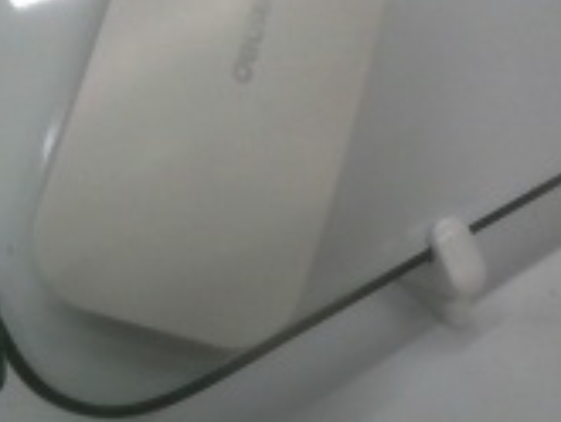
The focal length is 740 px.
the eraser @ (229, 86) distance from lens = 0.169 m.
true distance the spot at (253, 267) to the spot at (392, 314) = 0.073 m.
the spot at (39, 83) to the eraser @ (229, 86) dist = 0.043 m.
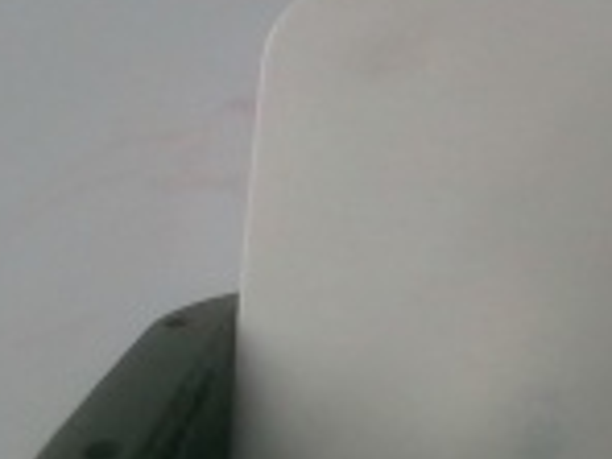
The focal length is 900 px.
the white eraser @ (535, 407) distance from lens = 0.085 m.
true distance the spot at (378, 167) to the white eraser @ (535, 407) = 0.031 m.
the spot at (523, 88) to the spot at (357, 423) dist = 0.042 m.
